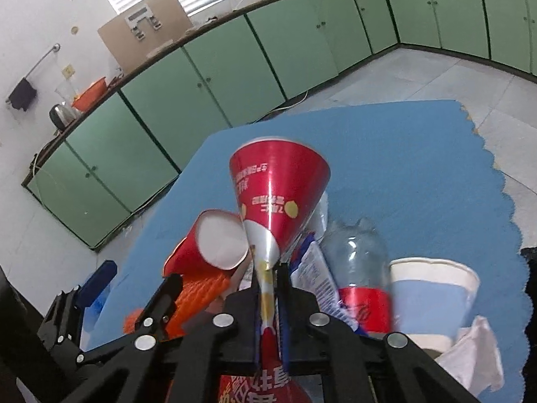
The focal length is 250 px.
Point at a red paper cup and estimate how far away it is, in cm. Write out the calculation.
Position in the image: (215, 241)
Edge pixels: (202, 212), (206, 271)
Apparent size = √((206 − 202)² + (271 − 212)²) = 59 px
True size ≈ 5.1 cm
Distance from the camera = focal length × true size ÷ apparent size = 250 × 5.1 ÷ 59 = 21.6 cm
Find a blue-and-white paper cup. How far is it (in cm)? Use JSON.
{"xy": [432, 294], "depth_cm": 14.7}
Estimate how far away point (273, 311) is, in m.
0.091
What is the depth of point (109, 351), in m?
0.114
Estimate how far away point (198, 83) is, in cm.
136.3
